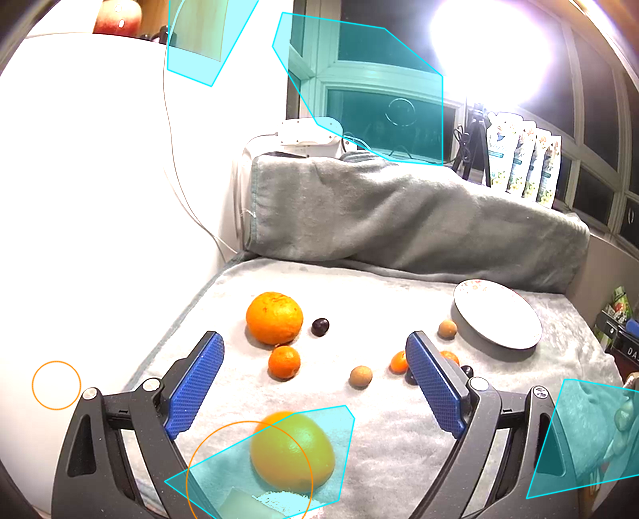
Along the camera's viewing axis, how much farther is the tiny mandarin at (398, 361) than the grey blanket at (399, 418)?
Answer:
about 0.056 m
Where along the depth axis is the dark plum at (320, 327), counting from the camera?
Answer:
about 0.314 m
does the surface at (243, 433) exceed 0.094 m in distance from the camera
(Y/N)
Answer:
Y
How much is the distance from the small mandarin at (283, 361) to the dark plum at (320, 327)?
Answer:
about 0.084 m
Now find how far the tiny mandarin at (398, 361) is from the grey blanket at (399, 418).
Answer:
about 0.072 m
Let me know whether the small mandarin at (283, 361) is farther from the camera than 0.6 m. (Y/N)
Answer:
N
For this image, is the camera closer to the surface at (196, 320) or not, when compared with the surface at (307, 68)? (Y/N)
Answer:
Y
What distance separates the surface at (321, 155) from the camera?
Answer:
about 0.432 m
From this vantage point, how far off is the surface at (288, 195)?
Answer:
about 0.437 m
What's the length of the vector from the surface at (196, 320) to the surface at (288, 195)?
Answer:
about 0.269 m
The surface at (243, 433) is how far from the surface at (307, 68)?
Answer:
about 1.141 m
